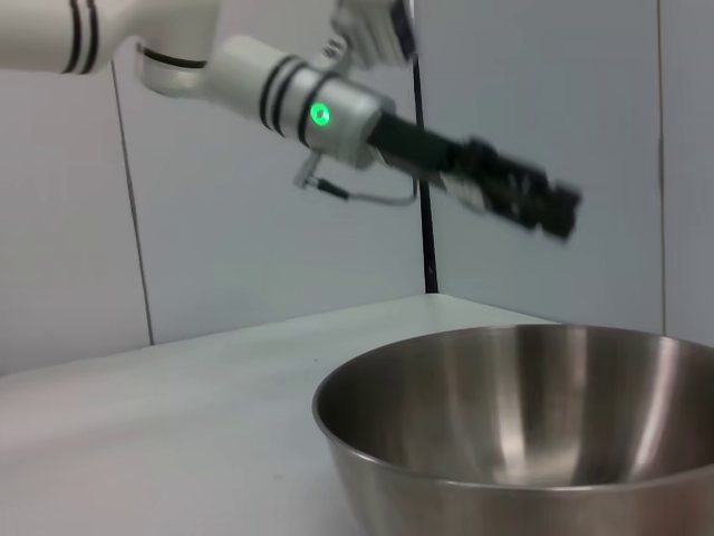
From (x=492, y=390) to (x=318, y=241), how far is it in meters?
0.548

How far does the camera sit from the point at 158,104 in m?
0.822

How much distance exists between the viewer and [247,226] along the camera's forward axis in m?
0.899

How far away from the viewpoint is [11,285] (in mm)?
785

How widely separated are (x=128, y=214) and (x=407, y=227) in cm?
39.9

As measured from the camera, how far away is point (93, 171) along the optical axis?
804 millimetres

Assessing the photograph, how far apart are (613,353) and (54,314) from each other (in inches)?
25.78

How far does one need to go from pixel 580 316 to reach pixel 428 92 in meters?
0.391

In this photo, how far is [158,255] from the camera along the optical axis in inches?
33.58

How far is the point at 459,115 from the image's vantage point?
91.7 cm

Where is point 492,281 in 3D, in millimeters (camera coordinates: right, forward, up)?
(176, 930, -17)

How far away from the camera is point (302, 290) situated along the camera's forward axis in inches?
37.53

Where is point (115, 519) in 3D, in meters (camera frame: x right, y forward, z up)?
(-0.157, 0.432, -0.158)

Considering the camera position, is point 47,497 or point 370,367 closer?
point 370,367

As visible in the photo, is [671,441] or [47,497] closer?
[671,441]

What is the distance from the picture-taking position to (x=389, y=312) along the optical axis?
949 mm

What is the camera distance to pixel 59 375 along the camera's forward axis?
767 millimetres

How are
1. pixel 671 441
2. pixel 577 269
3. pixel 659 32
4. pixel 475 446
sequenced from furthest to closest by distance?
pixel 577 269 → pixel 659 32 → pixel 475 446 → pixel 671 441

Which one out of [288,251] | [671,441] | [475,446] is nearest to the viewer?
[671,441]

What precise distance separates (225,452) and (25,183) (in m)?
0.446

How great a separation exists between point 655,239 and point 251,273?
19.82 inches

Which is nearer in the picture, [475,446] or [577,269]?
[475,446]

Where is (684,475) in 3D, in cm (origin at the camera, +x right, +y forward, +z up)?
(11.2, 23.9, -7.2)
